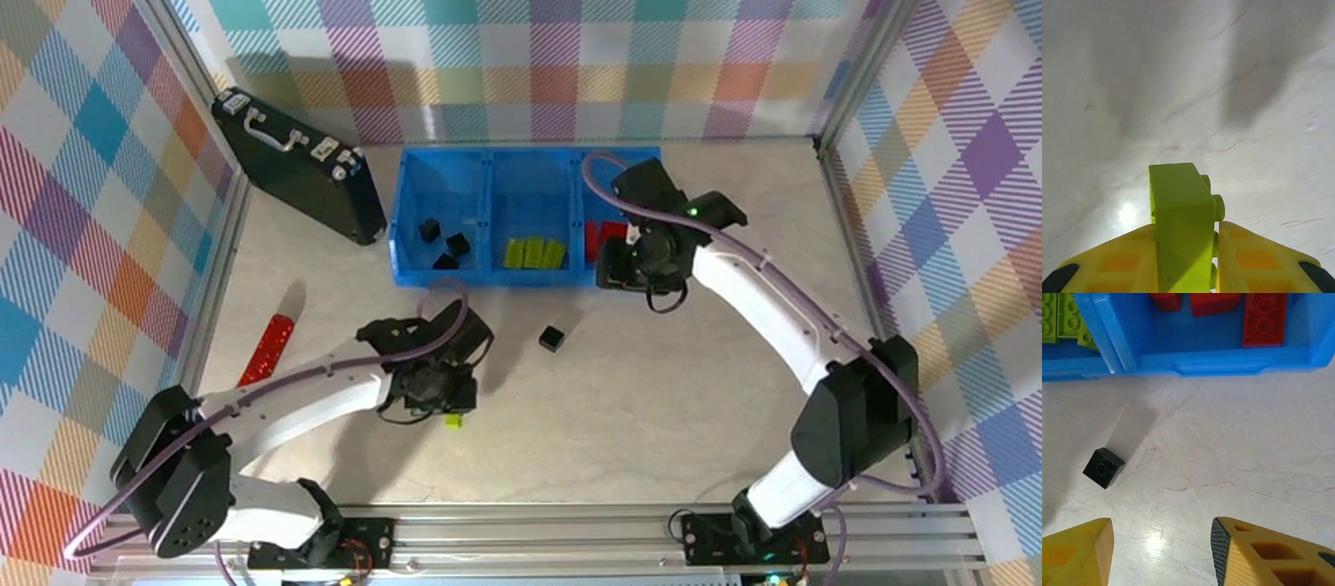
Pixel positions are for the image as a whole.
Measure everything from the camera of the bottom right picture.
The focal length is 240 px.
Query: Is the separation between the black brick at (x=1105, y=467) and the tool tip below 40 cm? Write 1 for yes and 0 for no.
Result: 1
